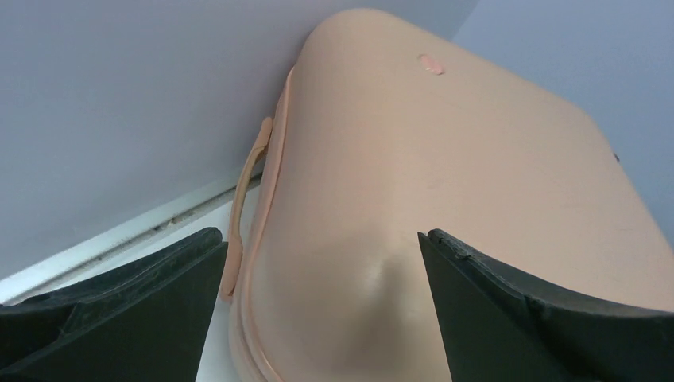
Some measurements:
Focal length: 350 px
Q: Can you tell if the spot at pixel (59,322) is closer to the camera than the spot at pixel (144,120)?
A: Yes.
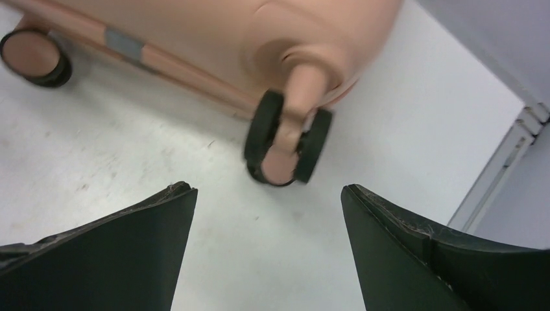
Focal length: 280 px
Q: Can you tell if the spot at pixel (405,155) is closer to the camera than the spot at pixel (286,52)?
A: No.
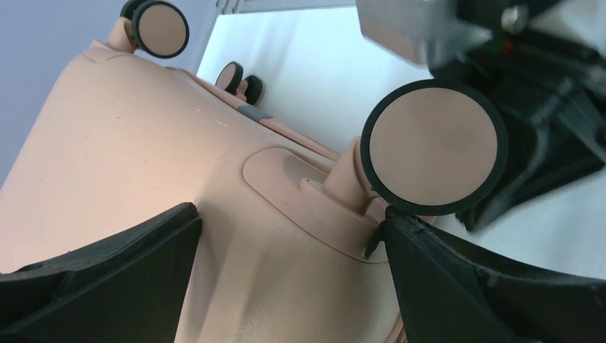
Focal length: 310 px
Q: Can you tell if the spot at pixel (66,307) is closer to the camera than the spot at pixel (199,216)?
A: Yes.
